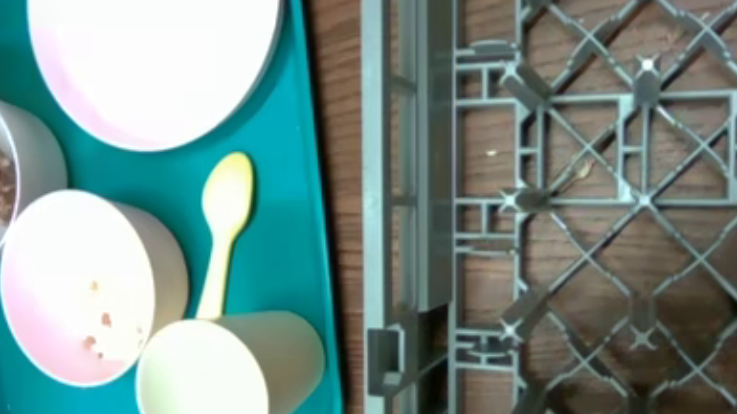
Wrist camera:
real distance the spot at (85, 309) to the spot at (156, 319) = 7 centimeters
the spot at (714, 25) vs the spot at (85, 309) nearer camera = the spot at (714, 25)
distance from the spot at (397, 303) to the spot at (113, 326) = 23 centimeters
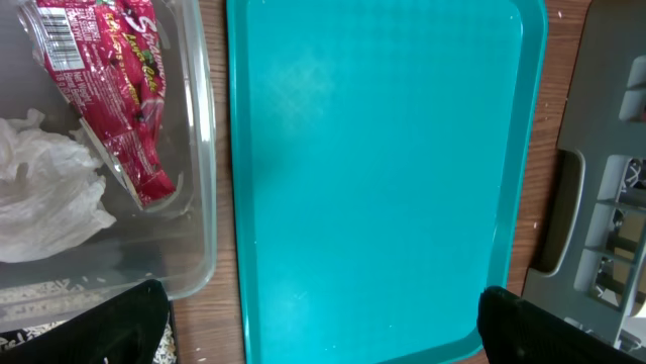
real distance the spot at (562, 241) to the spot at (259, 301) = 35 centimeters
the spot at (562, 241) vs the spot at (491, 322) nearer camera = the spot at (491, 322)
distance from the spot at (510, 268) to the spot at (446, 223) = 13 centimeters
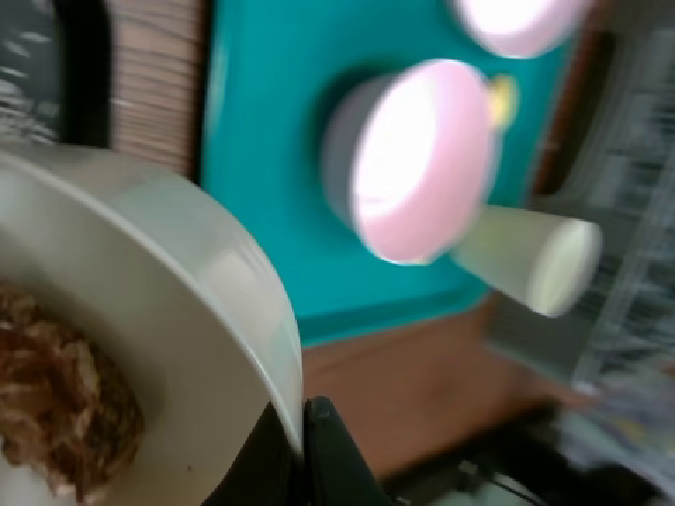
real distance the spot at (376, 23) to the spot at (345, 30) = 2 centimeters
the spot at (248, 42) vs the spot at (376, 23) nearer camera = the spot at (248, 42)
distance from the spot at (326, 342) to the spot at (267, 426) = 25 centimeters
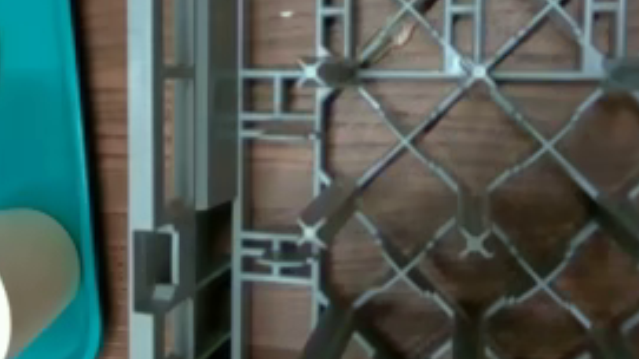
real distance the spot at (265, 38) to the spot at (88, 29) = 9 centimeters
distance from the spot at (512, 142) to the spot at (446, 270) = 6 centimeters
